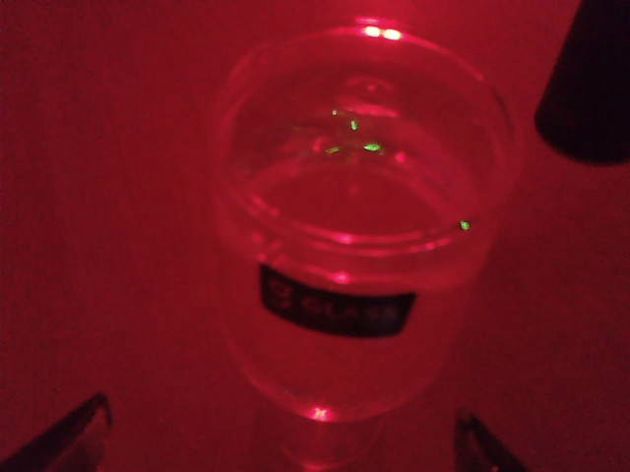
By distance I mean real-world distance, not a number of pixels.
(1) Estimate the distance that separates pixel [178, 436] and pixel [20, 23]. A rough figure will do.
Solution: Approx. 466 millimetres
(2) does the camera sit more than 200 millimetres from pixel [476, 403]
Solution: Yes
(3) Which sits closer to the camera, pixel [157, 142] or pixel [178, 436], in this frame?
Solution: Pixel [178, 436]
(4) Pixel [429, 172] vs pixel [20, 23], which is nearer the lens?
Solution: Pixel [429, 172]
(5) Could you work out the distance between pixel [157, 142] and pixel [476, 403]? A rough figure will do.
Solution: Approx. 316 millimetres
(6) In this picture, how far from the camera is pixel [249, 57]? A rough figure will do.
Solution: Approx. 440 millimetres
